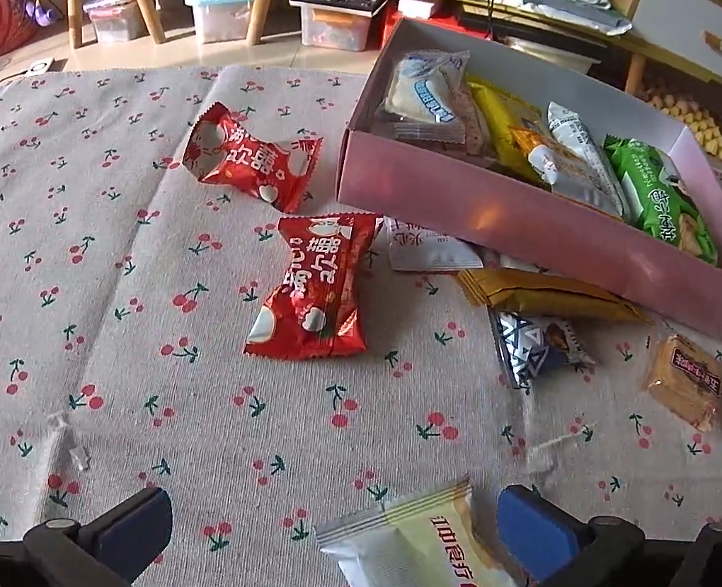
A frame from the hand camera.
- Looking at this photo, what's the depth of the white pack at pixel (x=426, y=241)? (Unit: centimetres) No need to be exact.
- 27 cm
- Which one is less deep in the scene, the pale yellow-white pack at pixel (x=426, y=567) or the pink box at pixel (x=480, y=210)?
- The pale yellow-white pack
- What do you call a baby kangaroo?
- A joey
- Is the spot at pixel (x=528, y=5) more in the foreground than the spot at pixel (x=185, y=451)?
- No
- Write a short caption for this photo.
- A robot gripper hovers over wrapped snacks on a cherry-print cloth.
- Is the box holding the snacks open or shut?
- Open at the top
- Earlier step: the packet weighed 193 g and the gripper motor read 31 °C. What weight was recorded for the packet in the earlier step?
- The packet's recorded weight was 193 g.
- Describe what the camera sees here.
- Wrapped snacks are scattered over a pale cloth with a cherry print, and more of them sit in an open box towards the upper right. Two dark gripper fingers with blue pads reach in from the bottom edge. Behind the cloth there is a pale floor with clear storage tubs and wooden legs.
